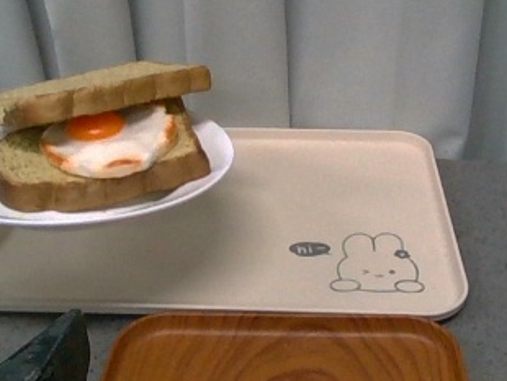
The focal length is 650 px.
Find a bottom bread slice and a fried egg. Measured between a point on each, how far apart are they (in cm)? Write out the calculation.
Bottom bread slice: pixel (30, 183), depth ~ 38.3 cm
Fried egg: pixel (120, 143), depth ~ 41.3 cm
Gap in the image plane ~ 5.2 cm
Depth gap = 41.3 - 38.3 = 3.0 cm
Distance = sqrt(gap in the image plane**2 + depth gap**2) = sqrt(5.2**2 + 3.0**2) = 6.0 cm
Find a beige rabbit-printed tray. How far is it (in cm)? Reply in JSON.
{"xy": [324, 221], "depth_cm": 54.8}
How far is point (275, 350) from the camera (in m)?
0.424
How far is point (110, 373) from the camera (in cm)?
40.2
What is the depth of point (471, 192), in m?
0.591
